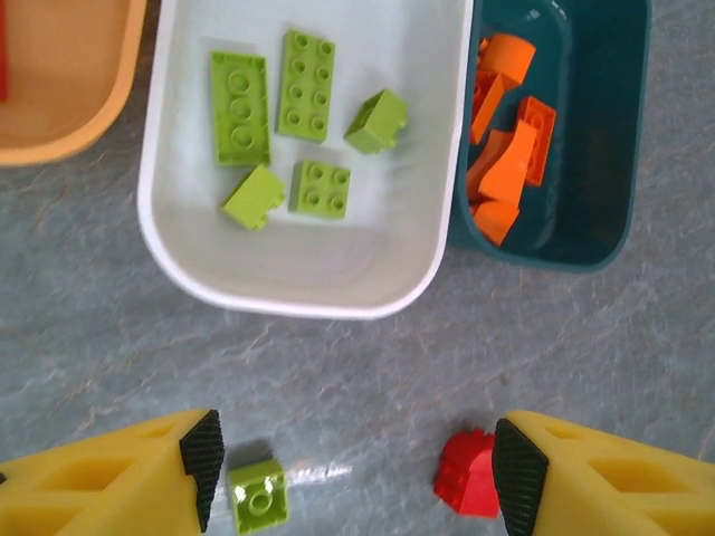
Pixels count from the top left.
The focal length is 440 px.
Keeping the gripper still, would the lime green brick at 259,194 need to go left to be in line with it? No
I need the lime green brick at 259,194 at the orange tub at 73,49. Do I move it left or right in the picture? Left
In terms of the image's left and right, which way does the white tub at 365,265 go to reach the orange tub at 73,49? Left
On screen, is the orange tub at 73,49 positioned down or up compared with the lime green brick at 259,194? Up
